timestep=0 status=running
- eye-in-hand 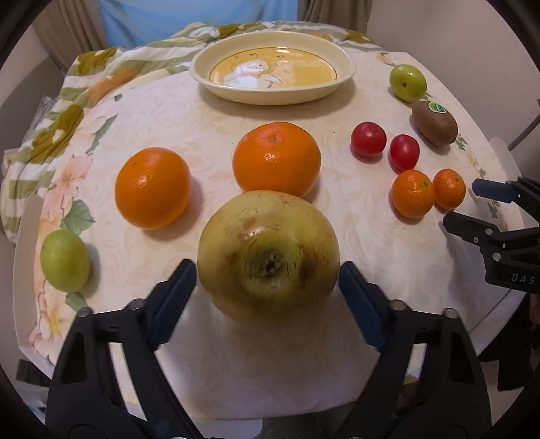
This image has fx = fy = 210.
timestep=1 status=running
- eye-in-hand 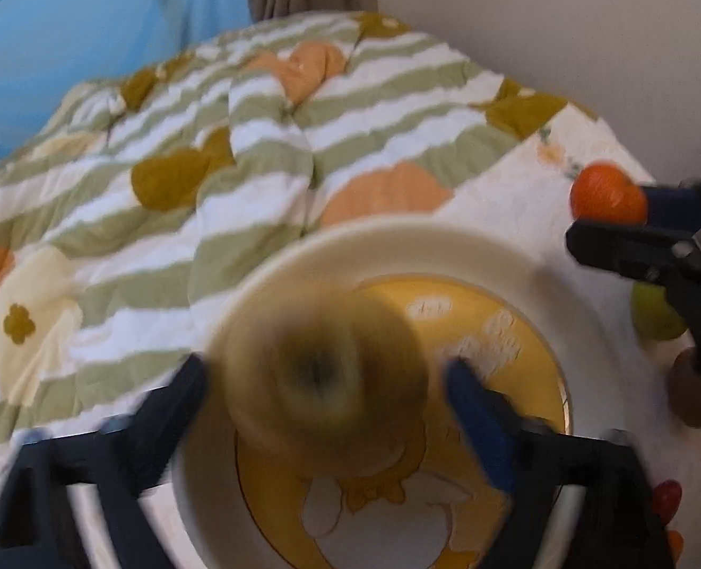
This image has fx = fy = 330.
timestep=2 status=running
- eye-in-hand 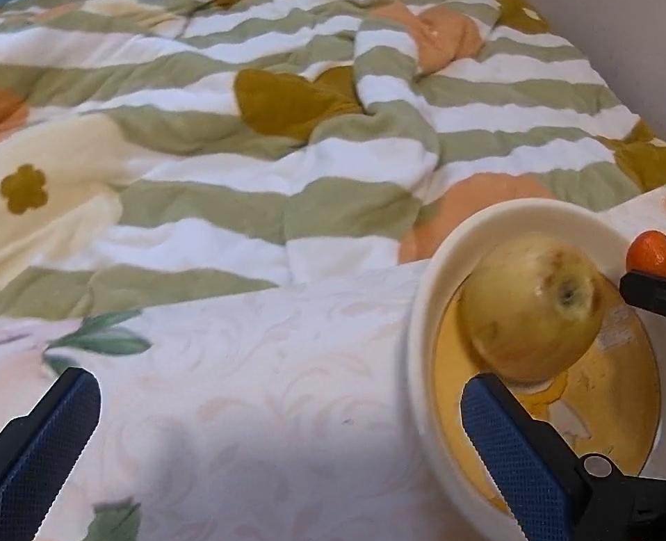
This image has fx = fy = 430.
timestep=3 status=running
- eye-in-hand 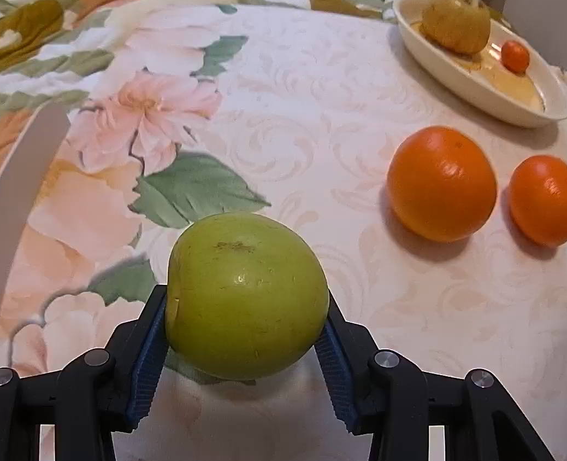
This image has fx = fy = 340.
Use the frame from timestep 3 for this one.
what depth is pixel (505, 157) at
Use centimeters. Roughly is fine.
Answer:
21 centimeters
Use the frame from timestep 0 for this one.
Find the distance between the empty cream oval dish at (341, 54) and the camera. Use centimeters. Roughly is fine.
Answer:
21 centimeters
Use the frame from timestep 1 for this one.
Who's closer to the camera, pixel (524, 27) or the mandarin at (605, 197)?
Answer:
the mandarin at (605, 197)
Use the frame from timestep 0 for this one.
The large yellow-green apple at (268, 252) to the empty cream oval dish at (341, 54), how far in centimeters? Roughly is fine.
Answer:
27 centimeters
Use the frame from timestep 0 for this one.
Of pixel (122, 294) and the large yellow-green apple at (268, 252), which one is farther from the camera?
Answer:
pixel (122, 294)
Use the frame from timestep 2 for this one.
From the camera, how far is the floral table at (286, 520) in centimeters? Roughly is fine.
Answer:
17 centimeters
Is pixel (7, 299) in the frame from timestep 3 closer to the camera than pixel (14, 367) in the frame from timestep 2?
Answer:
yes
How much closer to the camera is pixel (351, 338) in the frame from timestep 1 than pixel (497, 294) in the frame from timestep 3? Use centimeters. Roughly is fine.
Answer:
8 centimeters
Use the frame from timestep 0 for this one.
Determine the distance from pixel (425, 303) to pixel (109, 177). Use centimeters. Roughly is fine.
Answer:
31 centimeters
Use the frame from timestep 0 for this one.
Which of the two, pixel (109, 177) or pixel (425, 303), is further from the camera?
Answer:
pixel (109, 177)
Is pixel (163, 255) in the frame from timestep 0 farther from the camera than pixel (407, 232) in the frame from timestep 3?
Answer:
no
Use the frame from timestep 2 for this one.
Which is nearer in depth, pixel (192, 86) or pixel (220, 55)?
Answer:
pixel (192, 86)
